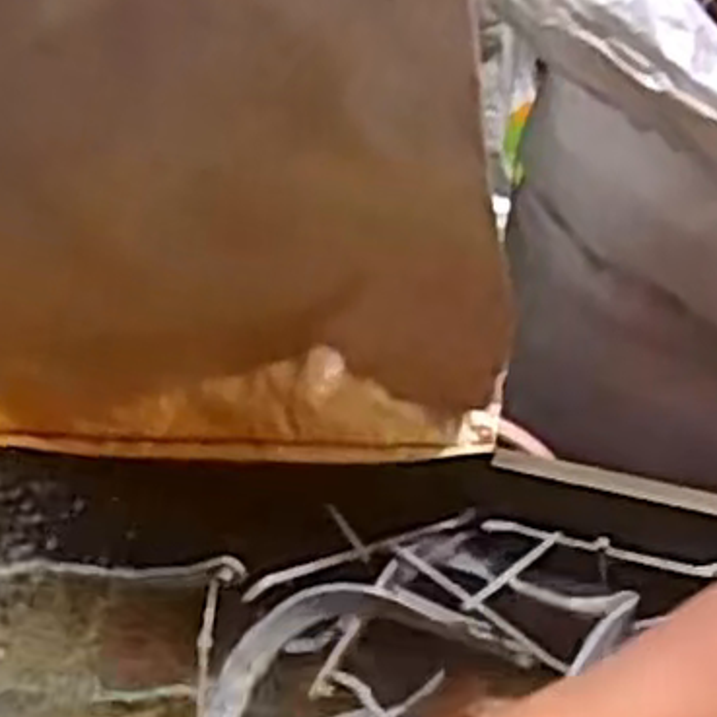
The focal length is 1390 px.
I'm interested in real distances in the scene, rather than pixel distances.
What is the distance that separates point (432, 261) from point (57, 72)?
11.46 inches

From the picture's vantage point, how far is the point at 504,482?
0.93 m

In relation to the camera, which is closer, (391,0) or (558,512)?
(391,0)

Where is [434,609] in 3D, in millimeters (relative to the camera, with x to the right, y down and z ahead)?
(48, 160, 880)

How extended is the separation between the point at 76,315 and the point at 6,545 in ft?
0.56

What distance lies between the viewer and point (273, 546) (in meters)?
0.93

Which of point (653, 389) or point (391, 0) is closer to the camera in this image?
point (391, 0)

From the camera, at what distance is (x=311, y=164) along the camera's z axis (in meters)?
0.91

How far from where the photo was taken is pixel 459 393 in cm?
105.5

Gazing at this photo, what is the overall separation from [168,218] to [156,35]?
12.1 cm

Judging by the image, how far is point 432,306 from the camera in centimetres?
100.5

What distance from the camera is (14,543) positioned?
96.0 cm

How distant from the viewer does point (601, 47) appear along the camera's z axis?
33.40 inches

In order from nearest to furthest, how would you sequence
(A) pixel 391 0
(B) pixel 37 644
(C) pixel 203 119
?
1. (A) pixel 391 0
2. (B) pixel 37 644
3. (C) pixel 203 119

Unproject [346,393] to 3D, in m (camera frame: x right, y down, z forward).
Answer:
(-0.007, 0.024, 0.957)

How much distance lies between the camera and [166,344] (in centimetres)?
102.6

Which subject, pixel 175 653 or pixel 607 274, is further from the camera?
pixel 607 274

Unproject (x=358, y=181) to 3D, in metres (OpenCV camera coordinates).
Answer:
(0.001, -0.116, 0.927)

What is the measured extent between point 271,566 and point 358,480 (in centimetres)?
8.4

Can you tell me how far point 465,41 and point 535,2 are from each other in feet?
0.31

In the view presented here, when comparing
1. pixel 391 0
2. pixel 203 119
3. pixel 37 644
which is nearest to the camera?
pixel 391 0

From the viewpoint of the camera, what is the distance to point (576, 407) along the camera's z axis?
1001 millimetres

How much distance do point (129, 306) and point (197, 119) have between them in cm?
14.1
